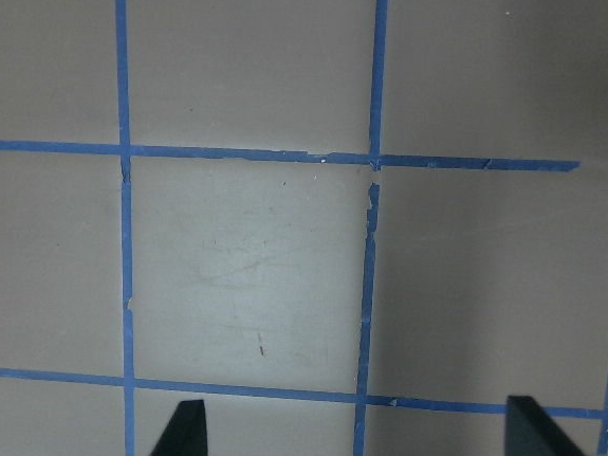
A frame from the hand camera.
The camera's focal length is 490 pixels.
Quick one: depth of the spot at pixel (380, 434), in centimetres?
49.4 cm, roughly.
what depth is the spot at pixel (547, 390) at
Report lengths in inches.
Approximately 18.6 in.
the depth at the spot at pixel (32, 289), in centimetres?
It's about 50.5 cm away.
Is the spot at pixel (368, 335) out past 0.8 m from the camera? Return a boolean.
False
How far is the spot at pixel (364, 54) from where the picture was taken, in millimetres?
Approximately 441 mm.
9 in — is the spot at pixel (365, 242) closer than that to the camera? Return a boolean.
False
